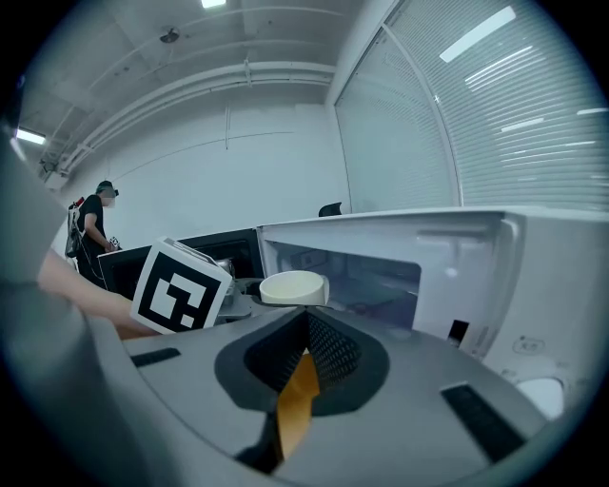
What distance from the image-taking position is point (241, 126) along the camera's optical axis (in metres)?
1.541

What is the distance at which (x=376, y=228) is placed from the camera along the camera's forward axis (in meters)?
0.098

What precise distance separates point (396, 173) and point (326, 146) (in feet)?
4.042

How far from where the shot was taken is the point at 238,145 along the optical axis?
1562mm

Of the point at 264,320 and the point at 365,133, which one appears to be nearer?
the point at 264,320

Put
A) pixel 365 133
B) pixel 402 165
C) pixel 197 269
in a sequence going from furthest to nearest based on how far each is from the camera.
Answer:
pixel 365 133, pixel 402 165, pixel 197 269

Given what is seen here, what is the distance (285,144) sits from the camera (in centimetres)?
166.6

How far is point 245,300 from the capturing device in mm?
140

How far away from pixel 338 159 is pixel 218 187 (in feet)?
4.970

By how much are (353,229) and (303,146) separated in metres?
2.003

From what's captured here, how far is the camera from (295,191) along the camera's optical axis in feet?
5.676

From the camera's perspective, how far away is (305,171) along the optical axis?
1730mm

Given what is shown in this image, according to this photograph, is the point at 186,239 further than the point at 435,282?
Yes

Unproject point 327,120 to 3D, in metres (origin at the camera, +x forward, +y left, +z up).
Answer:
(1.643, -0.303, 1.667)

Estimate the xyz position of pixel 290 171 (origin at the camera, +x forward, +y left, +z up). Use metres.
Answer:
(1.702, 0.192, 0.865)

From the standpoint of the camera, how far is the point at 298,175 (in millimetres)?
1720

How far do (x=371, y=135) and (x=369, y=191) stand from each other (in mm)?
497
